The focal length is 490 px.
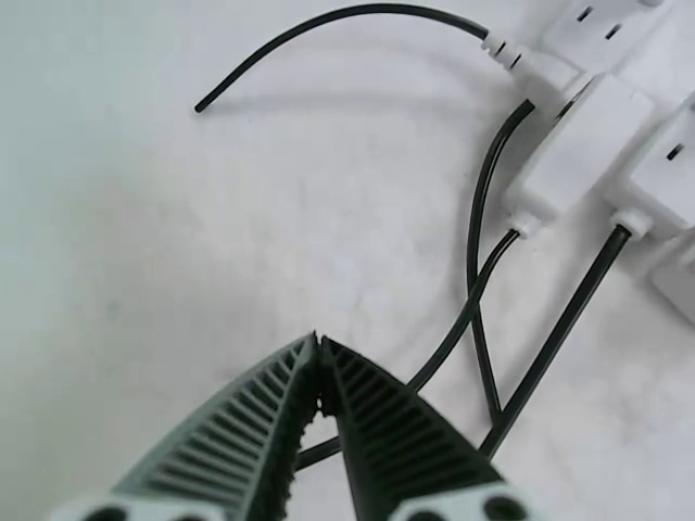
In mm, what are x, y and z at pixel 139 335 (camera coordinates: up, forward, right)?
(-28, 170, -68)

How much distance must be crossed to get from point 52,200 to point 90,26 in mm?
70

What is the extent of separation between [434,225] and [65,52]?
0.157 metres

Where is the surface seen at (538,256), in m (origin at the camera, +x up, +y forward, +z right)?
(-0.001, 0.155, 0.063)

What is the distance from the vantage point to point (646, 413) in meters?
0.145

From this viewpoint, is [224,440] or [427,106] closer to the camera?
[224,440]

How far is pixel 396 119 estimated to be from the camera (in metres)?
0.171

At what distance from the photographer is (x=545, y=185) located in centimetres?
13.9

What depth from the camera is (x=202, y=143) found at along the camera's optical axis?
179 mm

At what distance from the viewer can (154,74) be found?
186mm

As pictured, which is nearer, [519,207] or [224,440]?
[224,440]

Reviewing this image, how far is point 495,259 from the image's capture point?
0.494 ft

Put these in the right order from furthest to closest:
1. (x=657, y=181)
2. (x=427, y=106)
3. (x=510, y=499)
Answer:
(x=427, y=106) → (x=657, y=181) → (x=510, y=499)

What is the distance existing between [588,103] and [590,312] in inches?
2.41

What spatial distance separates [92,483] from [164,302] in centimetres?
6.4

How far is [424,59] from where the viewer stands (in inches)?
6.80

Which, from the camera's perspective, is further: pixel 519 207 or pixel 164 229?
pixel 164 229

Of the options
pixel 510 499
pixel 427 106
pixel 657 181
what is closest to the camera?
pixel 510 499

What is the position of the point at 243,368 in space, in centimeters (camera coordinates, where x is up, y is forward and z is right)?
(-3.8, 16.4, -3.1)

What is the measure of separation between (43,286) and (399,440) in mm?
147

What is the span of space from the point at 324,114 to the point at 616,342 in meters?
0.119

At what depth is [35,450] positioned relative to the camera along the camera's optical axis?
169mm

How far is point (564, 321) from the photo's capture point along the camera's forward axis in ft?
0.480
